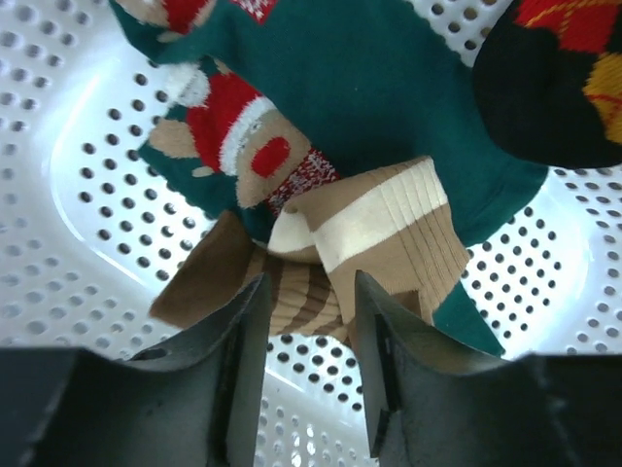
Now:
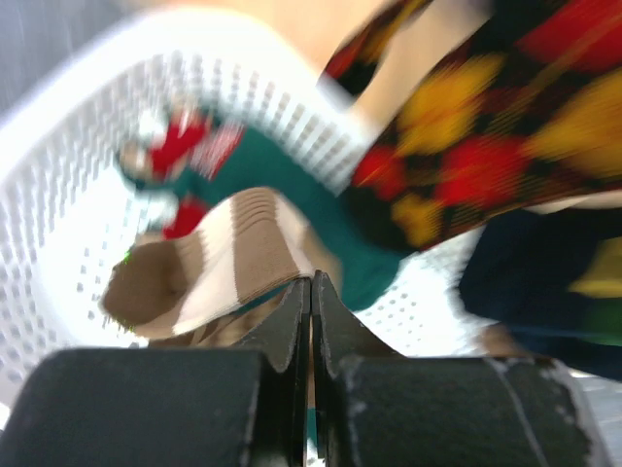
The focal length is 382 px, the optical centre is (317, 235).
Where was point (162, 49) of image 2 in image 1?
out of view
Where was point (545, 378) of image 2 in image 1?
on the gripper
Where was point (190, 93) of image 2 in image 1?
out of view
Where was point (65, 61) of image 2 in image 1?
out of view
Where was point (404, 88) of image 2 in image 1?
out of view
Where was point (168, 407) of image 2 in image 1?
on the gripper
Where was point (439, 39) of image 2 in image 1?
out of view
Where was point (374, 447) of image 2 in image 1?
on the gripper
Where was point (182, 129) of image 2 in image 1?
out of view
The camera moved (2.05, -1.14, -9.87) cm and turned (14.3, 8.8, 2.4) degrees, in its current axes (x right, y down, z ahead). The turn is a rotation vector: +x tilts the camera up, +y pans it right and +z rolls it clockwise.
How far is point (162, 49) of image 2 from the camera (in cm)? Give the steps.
Match in image 1: out of view, so can't triangulate
Depth by eye ≈ 21.5 cm
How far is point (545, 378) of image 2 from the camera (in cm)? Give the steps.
Match in image 1: it moves with the camera, so can't triangulate
Depth by eye ≈ 3.2 cm
